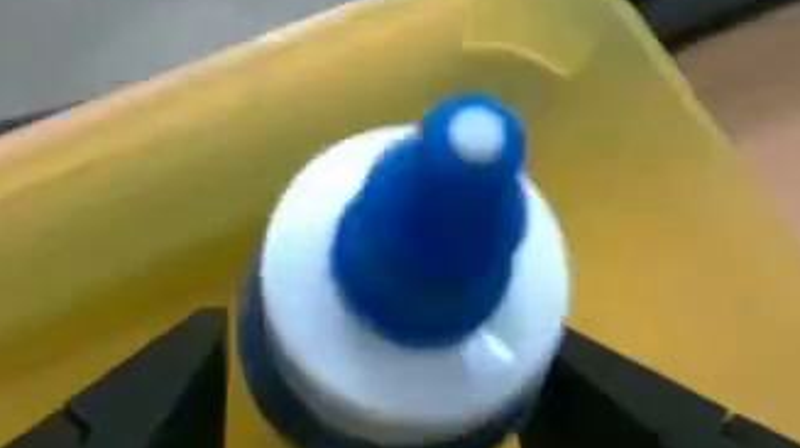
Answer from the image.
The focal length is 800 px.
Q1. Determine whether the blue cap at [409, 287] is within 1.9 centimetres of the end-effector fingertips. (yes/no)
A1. no

